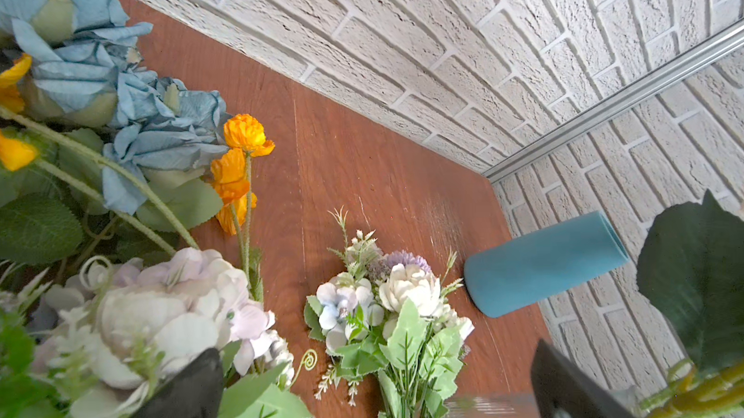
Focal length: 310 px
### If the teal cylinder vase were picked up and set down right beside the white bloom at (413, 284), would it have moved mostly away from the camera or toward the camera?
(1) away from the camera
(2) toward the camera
2

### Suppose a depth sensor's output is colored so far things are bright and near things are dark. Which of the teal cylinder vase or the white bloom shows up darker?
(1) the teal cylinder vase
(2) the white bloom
2

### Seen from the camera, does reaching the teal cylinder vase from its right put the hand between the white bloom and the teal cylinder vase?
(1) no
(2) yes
1

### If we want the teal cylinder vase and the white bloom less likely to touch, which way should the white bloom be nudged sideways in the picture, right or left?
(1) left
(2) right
1

